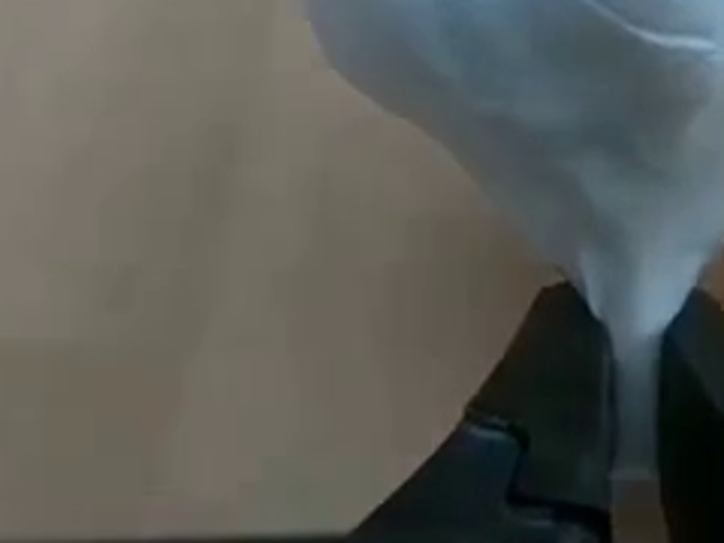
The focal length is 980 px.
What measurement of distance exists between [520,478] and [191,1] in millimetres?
126

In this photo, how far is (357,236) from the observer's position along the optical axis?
0.473 ft

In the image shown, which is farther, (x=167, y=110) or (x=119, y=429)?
(x=167, y=110)

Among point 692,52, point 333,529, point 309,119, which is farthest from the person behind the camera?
point 309,119

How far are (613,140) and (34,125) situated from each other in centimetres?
11.4

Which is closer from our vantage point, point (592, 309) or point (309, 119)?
point (592, 309)

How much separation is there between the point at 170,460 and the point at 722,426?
85mm

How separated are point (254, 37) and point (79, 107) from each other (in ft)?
0.099

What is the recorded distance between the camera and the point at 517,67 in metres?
0.080

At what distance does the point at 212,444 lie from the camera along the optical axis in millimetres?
137

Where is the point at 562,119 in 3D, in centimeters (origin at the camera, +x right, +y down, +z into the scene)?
(1.7, -1.3, 8.1)

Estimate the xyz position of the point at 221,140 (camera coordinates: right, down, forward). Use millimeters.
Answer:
(-21, -21, 157)

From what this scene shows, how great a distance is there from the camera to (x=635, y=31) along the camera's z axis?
7.5cm

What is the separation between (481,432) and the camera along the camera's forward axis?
0.073 metres

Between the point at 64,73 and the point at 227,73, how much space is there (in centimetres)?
2.9

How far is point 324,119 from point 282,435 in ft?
0.161

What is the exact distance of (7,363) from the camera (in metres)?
0.150

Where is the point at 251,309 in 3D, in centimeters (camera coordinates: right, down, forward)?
(-1.5, 0.5, 14.4)

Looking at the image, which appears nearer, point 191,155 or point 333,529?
point 333,529

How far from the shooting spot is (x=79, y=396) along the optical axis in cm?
14.5

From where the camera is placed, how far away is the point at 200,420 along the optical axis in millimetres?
139

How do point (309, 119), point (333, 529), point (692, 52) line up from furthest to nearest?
point (309, 119), point (333, 529), point (692, 52)

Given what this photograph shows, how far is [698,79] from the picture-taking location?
77 mm
